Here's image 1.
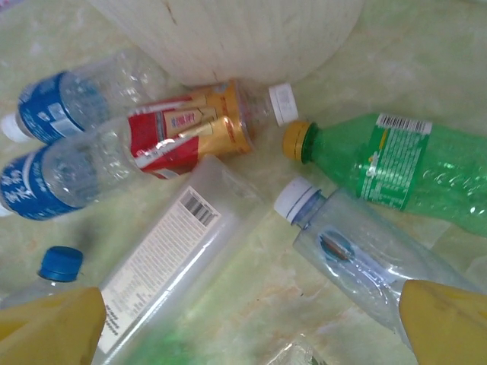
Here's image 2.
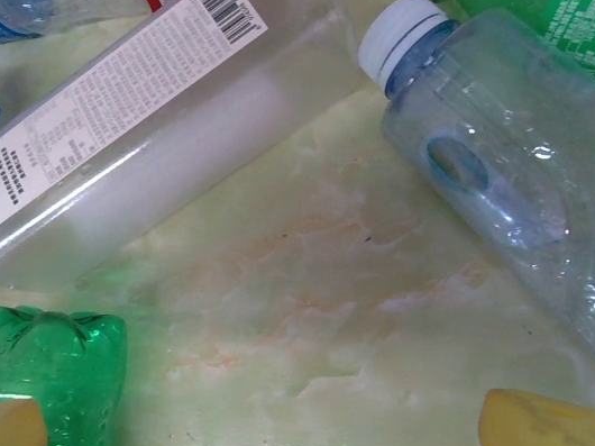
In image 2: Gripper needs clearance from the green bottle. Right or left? Right.
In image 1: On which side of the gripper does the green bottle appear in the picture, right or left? Right.
